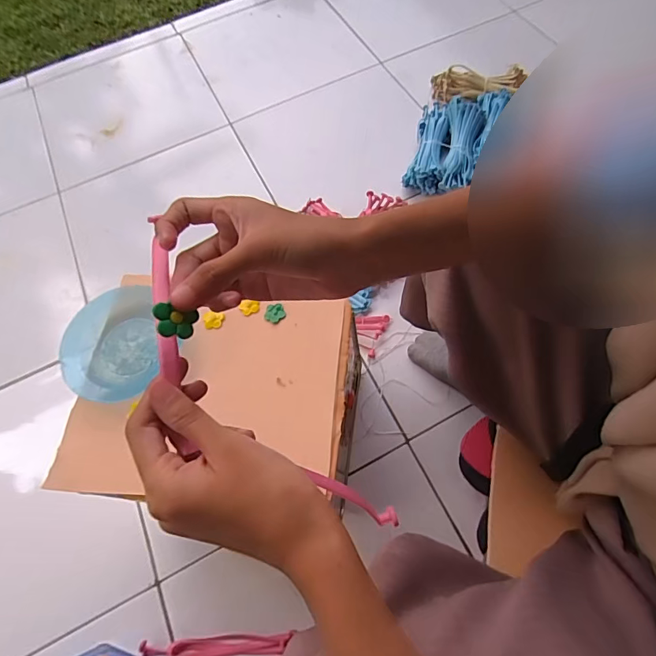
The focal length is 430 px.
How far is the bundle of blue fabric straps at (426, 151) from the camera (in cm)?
87.0
